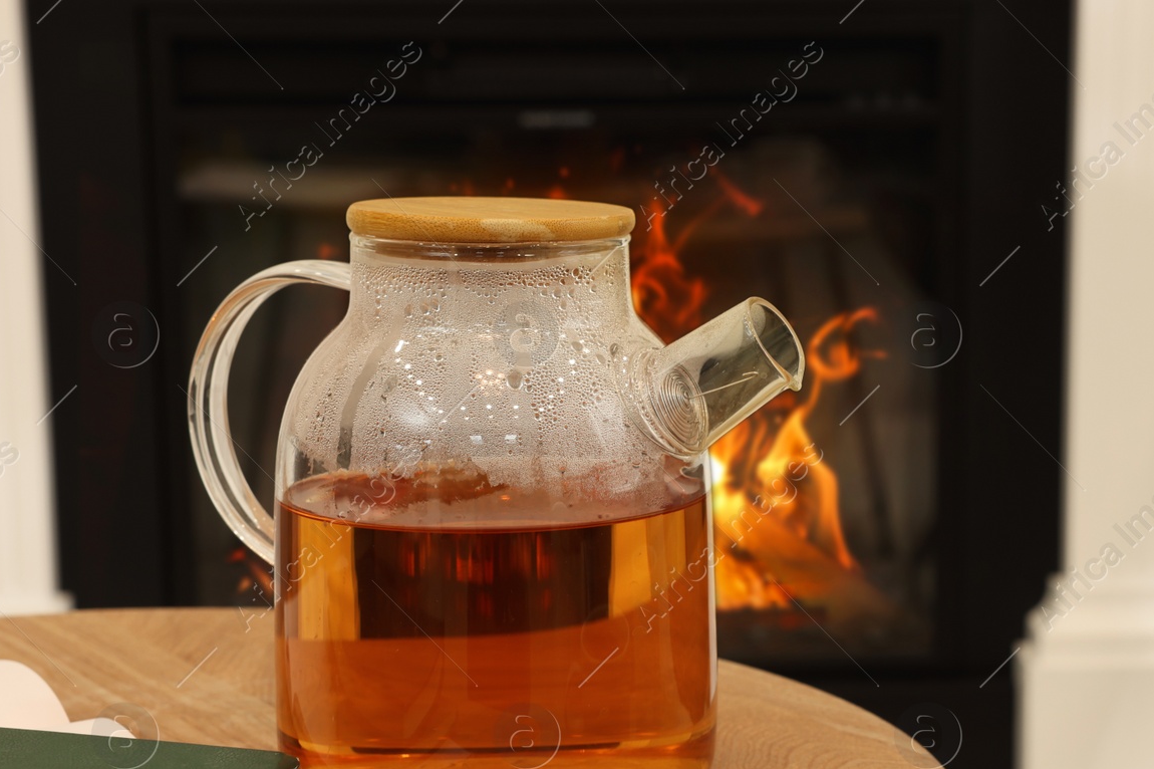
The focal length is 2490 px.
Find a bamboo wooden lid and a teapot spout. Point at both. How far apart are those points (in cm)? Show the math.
Bamboo wooden lid: at (487, 220), depth ≈ 69.1 cm
Teapot spout: at (716, 376), depth ≈ 72.4 cm
Difference in the image plane ≈ 7.6 cm
Depth difference = 72.4 - 69.1 = 3.3 cm
Straight-line distance = sqrt(difference in the image plane^2 + depth difference^2) = sqrt(7.6^2 + 3.3^2) = 8.3 cm
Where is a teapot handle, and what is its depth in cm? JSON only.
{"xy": [216, 399], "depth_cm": 76.5}
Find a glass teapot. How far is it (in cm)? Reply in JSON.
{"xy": [492, 516], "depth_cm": 70.1}
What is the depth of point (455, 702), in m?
0.70
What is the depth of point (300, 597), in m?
0.72
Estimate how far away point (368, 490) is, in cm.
71.1
